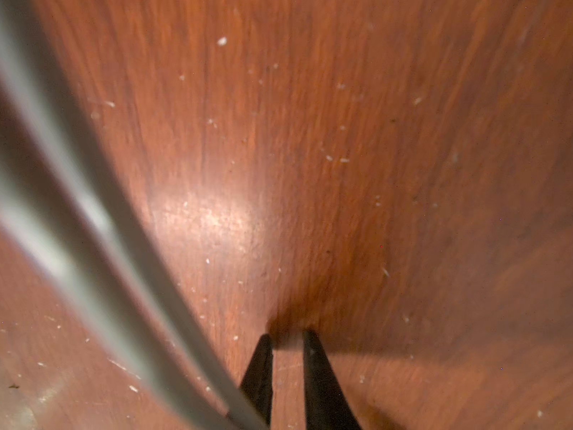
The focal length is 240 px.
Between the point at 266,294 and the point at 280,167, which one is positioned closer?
the point at 280,167

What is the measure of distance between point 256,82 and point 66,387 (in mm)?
198

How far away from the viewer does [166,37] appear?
60mm

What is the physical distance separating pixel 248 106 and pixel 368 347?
0.292ft

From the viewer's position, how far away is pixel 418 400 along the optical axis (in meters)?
0.100

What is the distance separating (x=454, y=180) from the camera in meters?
0.063

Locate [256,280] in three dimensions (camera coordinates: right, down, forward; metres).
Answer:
(-0.011, 0.022, 0.088)

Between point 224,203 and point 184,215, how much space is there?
0.015m

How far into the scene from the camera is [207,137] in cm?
6.9

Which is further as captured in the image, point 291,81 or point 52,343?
point 52,343

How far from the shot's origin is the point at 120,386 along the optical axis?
0.135 m

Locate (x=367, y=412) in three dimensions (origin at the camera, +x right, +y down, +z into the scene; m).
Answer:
(0.036, 0.082, 0.109)

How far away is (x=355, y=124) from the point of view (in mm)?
61

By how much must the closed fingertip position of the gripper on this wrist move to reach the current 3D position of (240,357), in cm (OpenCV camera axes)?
(-1.9, 1.0, 1.2)

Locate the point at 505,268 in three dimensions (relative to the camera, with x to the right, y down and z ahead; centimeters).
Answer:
(6.4, 1.5, 7.0)

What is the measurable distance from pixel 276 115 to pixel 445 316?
0.081 meters

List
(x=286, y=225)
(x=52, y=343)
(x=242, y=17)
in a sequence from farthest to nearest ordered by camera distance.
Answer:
(x=52, y=343)
(x=286, y=225)
(x=242, y=17)

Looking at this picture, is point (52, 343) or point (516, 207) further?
point (52, 343)

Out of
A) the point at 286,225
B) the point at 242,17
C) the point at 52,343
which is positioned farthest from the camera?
the point at 52,343

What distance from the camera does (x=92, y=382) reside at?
0.454ft

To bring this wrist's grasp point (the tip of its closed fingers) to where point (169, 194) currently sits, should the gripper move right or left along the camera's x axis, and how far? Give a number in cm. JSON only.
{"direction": "left", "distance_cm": 3.7}

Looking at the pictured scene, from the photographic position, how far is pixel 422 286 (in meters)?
0.077

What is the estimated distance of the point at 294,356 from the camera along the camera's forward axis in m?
0.101

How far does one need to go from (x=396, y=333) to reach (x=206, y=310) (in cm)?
7.2

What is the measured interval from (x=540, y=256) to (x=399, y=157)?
4.9 cm

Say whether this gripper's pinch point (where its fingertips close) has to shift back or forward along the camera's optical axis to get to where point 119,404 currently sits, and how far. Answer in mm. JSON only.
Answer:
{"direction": "forward", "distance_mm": 48}

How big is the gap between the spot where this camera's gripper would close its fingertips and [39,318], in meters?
0.124
